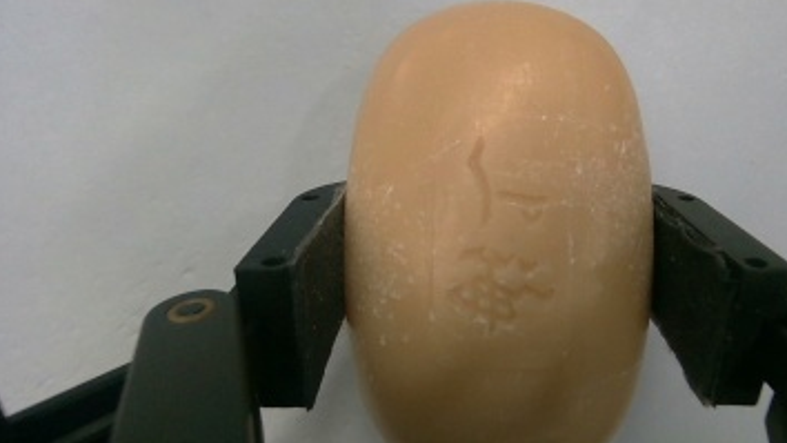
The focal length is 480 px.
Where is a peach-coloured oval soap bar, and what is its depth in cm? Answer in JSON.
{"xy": [499, 203], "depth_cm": 7.2}
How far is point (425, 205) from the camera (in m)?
0.074
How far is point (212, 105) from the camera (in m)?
0.121
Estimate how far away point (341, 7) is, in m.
0.123
